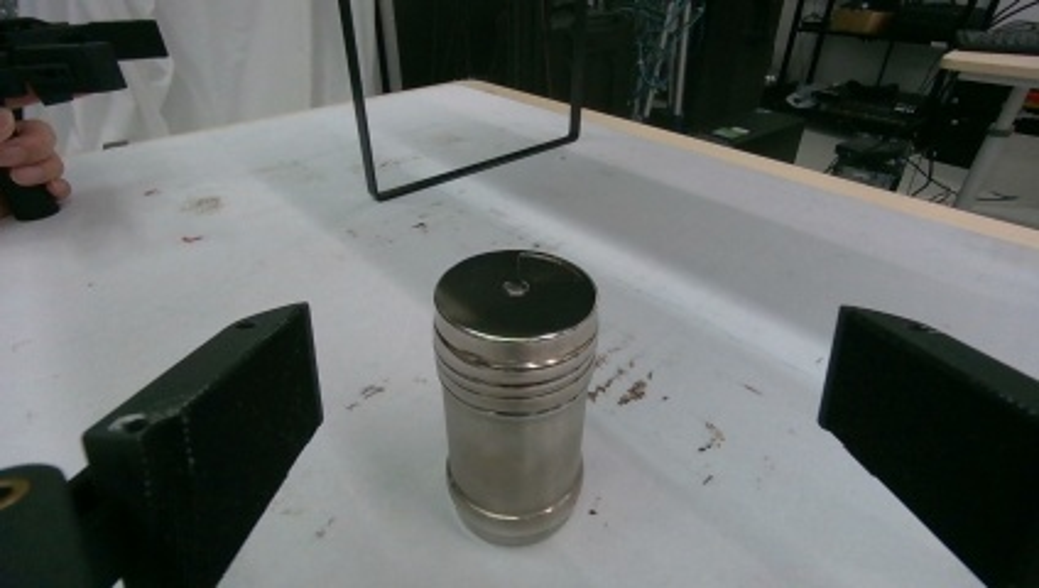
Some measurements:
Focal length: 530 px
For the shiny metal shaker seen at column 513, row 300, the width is 4 cm.
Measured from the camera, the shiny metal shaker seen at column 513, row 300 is 13 cm away.
